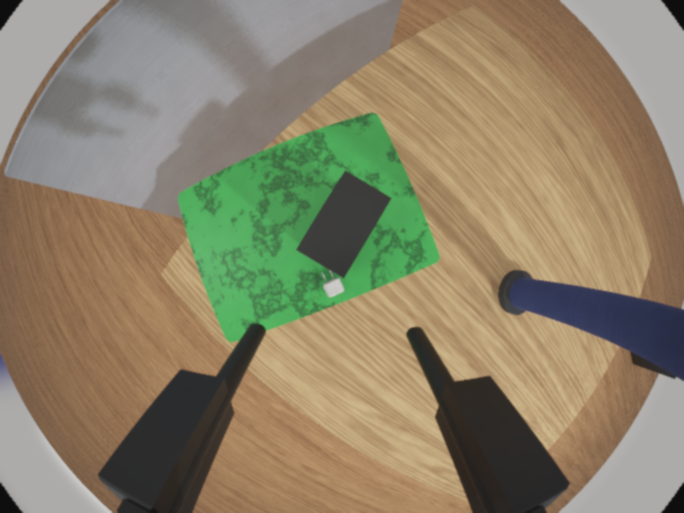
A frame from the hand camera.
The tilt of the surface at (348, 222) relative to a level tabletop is 0 degrees.
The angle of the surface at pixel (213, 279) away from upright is 90 degrees.
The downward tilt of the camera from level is 88 degrees.
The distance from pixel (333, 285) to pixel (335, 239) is 14.0 cm.
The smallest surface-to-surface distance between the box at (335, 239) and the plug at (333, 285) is 0.6 cm.
